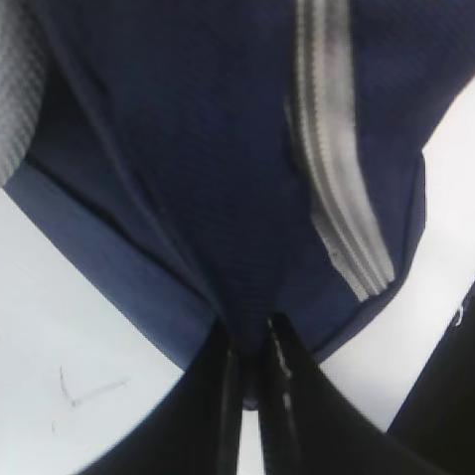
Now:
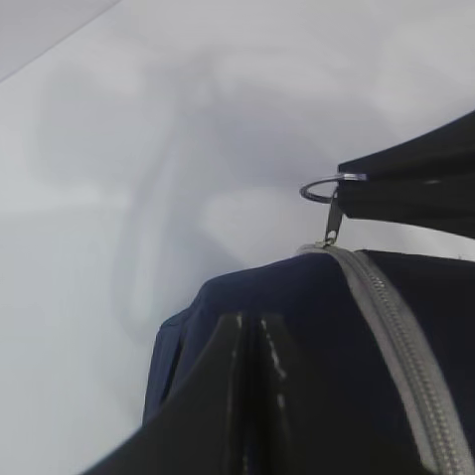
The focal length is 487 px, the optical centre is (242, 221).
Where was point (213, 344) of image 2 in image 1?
on the gripper
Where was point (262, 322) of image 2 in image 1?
on the gripper
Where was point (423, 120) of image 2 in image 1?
out of view
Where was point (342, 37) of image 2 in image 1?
out of view
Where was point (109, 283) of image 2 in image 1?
out of view
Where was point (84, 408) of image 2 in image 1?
out of view
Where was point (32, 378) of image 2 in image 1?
out of view
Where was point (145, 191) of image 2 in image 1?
out of view
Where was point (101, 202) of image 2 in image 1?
out of view
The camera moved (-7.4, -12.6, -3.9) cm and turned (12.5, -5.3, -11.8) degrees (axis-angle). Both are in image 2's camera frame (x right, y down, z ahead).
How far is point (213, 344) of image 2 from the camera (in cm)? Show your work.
In image 1: it moves with the camera, so can't triangulate
Depth ≈ 9.9 cm
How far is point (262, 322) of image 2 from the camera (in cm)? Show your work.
In image 1: it moves with the camera, so can't triangulate
Depth ≈ 10.9 cm
